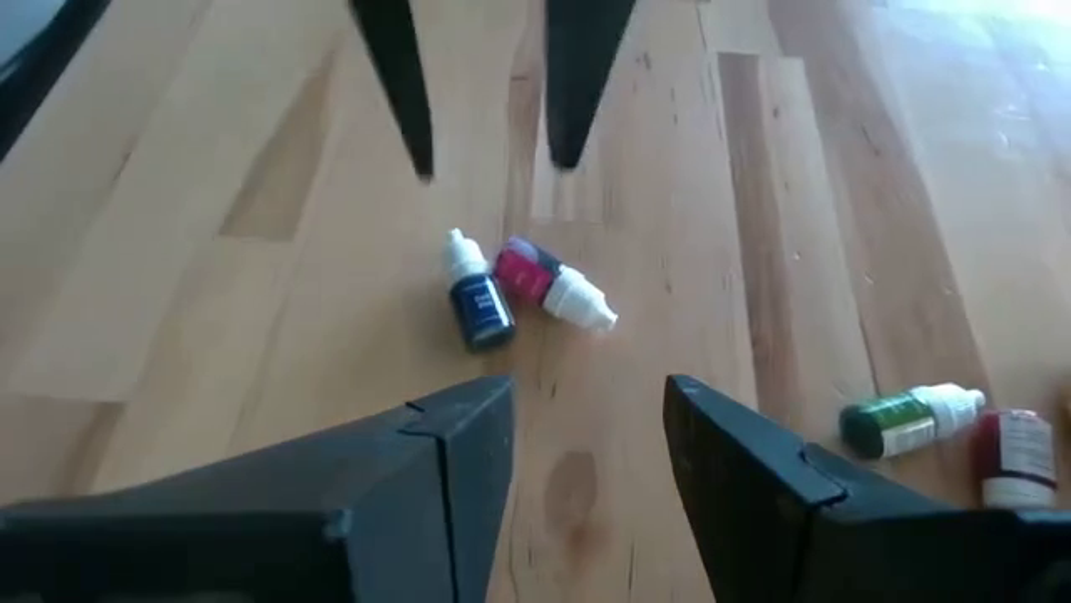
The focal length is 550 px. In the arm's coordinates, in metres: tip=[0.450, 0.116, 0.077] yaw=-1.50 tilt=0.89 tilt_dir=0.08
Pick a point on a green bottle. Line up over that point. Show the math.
Green bottle: pixel (907, 417)
Going straight down, the gripper lands at: (581, 481)
Error right in the picture ~ 0.104 m
Error up in the picture ~ 0.016 m
Picture right, in the arm's axes = (cos(yaw), sin(yaw)) = (cos(-1.50), sin(-1.50)) = (0.071, -0.997)
Picture up, in the arm's axes = (-sin(yaw), cos(yaw)) = (0.997, 0.071)
Move = error right * picture right + error up * picture up = 0.104 * (0.071, -0.997) + 0.016 * (0.997, 0.071) = (0.023, -0.103) m
New position = tip + move = (0.450, 0.116) + (0.023, -0.103) = (0.473, 0.013) m
Distance to move = sqrt(0.023**2 + (-0.103)**2) = 0.106 m
Already lined up (within 0.02 m)? 0.106 >= 0.02, so no
